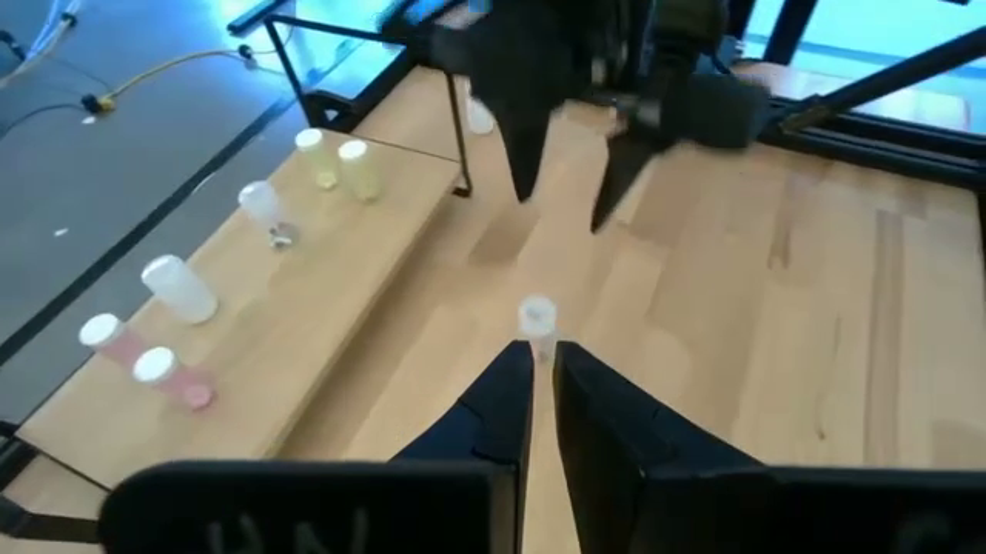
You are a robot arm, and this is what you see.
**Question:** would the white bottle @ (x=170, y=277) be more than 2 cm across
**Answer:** yes

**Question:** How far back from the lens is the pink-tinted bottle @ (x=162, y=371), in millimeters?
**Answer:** 346 mm

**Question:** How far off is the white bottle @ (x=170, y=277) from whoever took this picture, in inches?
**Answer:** 15.8 in

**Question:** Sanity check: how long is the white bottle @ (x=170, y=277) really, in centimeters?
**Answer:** 6.4 cm

